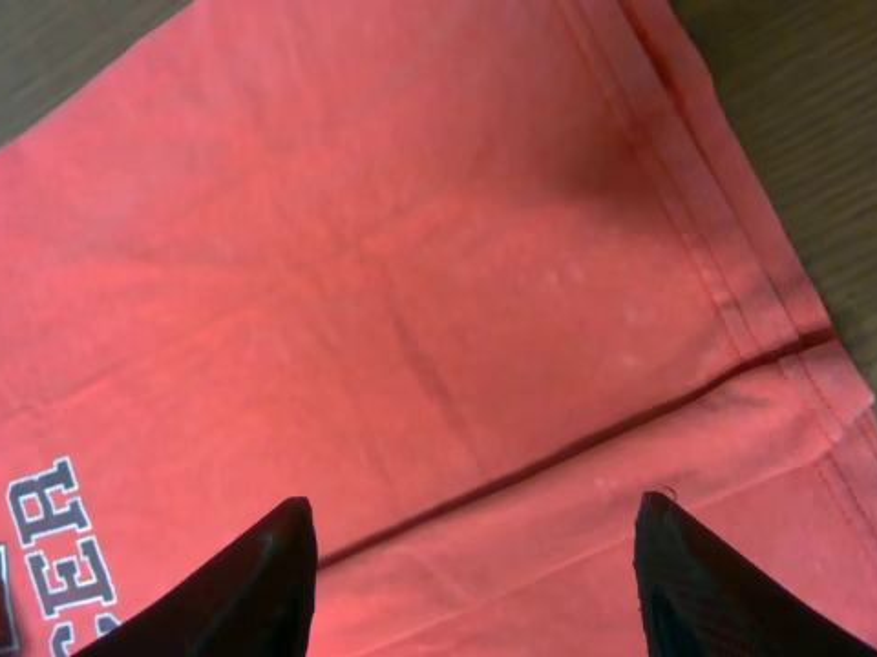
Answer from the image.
Prompt: Quick one: is the hem located at <751, 294> leftward of the tool tip?
Response: no

